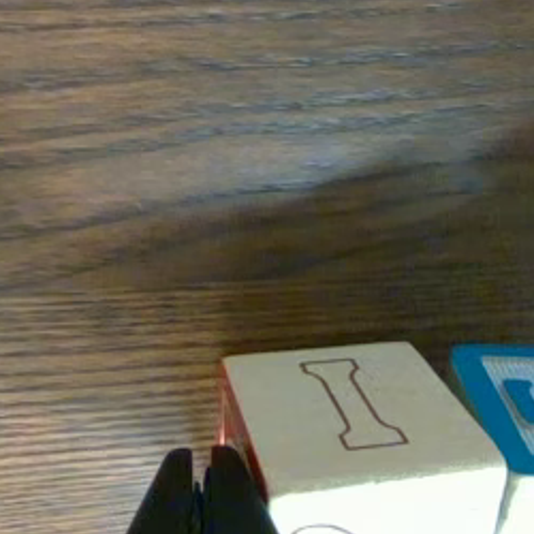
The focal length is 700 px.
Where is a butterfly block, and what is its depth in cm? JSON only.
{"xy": [364, 443], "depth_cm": 8.6}
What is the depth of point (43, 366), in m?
0.099
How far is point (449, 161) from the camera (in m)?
0.103
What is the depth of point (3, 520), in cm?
10.8
